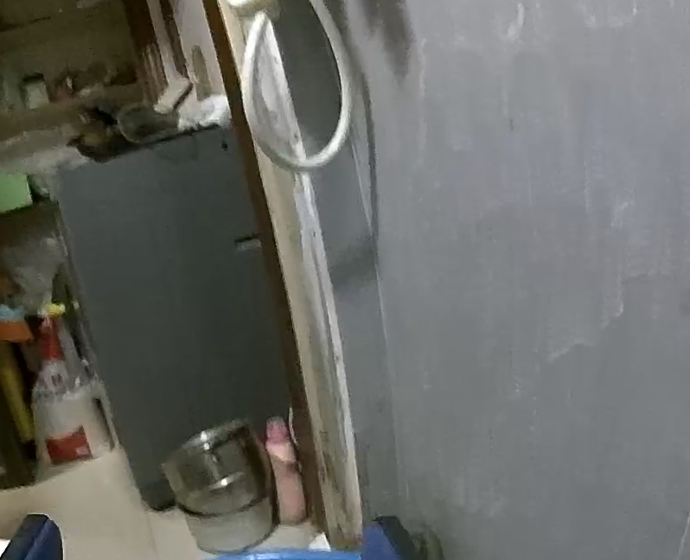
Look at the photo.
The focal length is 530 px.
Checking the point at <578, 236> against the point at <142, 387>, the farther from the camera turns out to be the point at <142, 387>.
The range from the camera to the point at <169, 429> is 1.14 meters.
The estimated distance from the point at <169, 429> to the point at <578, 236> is 0.99 meters.
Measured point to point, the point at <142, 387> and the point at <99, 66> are 1.44 meters apart.
